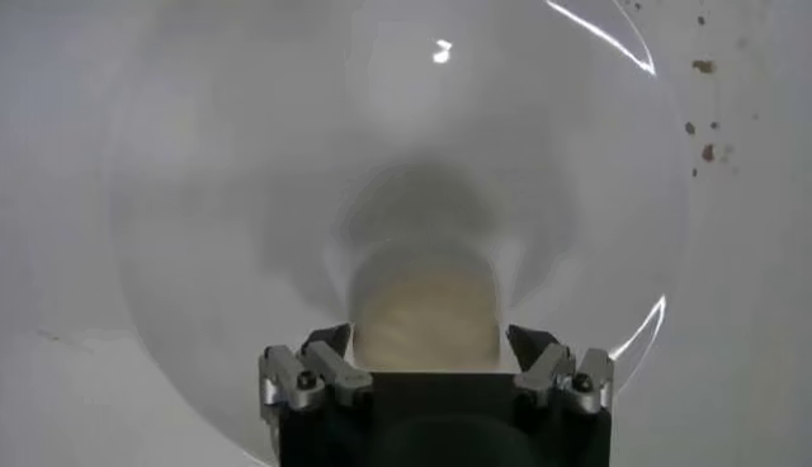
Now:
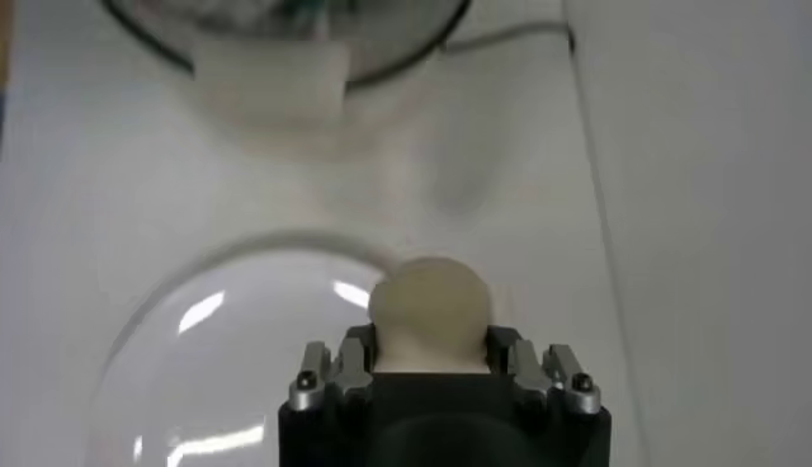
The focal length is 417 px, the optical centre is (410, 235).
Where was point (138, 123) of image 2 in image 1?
out of view
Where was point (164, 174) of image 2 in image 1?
out of view
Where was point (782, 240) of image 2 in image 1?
out of view
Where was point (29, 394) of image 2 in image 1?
[31, 152]
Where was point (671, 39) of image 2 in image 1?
out of view
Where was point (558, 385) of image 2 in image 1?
on the gripper
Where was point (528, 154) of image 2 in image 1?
out of view
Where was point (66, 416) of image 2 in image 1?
[87, 189]
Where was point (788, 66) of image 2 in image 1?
out of view
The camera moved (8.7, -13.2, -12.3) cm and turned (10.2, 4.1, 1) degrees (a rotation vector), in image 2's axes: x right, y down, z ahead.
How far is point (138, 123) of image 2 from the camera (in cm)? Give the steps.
Same point in image 1: out of view, so can't triangulate
Depth ≈ 38.8 cm
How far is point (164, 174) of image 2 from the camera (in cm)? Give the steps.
Same point in image 1: out of view, so can't triangulate
Depth ≈ 38.4 cm
